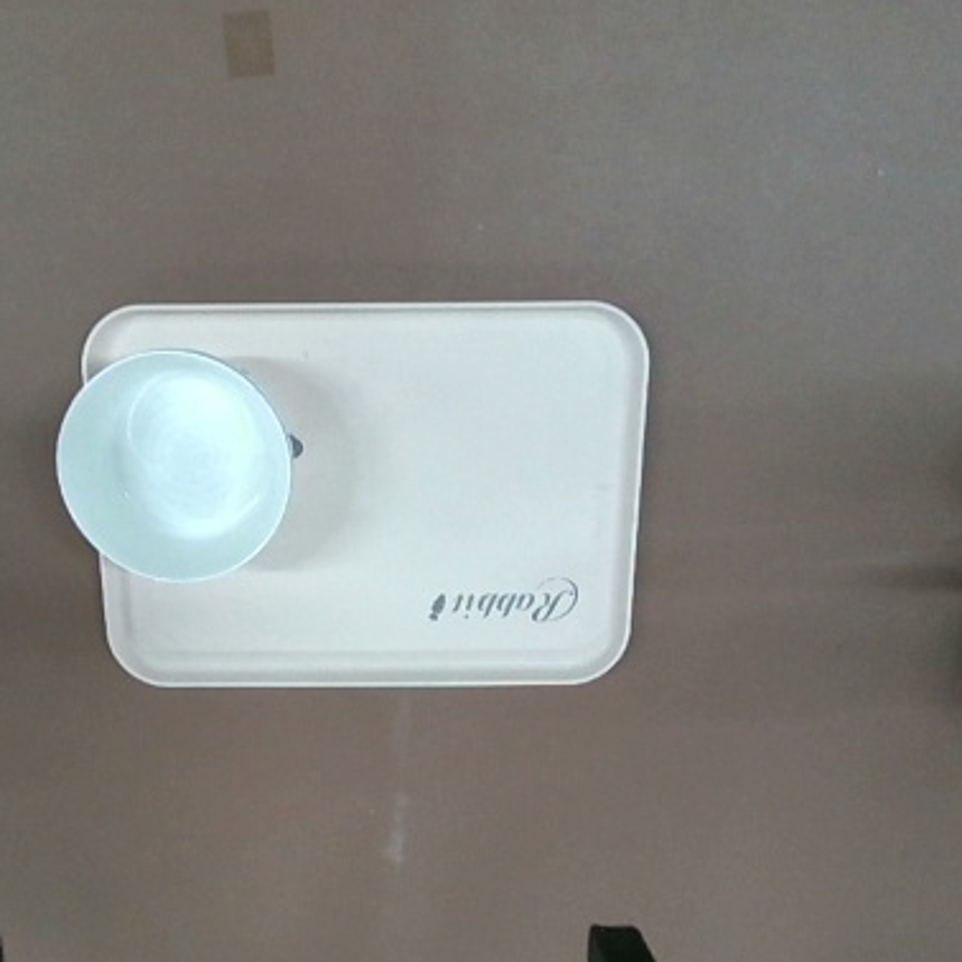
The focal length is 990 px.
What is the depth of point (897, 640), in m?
0.587
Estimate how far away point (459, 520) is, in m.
0.567
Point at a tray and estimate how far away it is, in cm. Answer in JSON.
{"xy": [454, 538], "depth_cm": 57.0}
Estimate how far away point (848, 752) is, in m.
0.609
